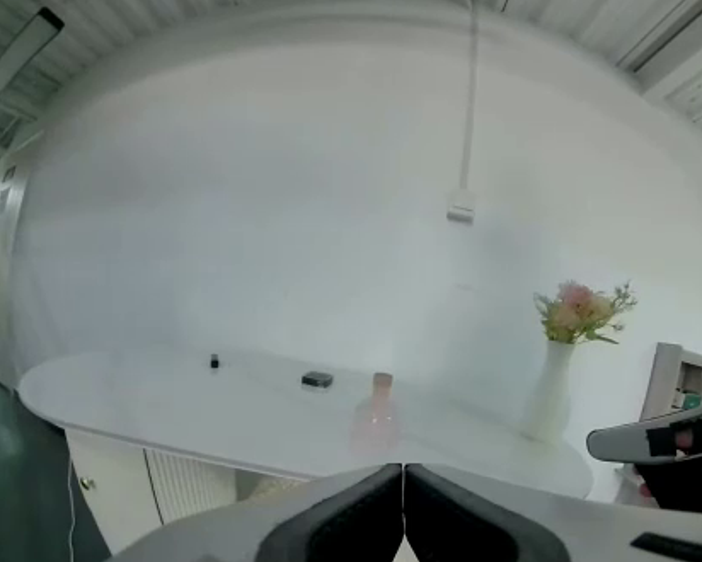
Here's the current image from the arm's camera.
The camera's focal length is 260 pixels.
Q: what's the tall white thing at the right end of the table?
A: It's a white vase holding a bunch of flowers.
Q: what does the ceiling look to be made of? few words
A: Wooden boards, painted whitish
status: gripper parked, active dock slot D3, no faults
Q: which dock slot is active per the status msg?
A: The active dock slot is D3.
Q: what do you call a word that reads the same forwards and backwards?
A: A word that reads the same both ways is called a palindrome.
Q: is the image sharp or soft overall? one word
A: Soft
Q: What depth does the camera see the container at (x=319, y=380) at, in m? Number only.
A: 0.57
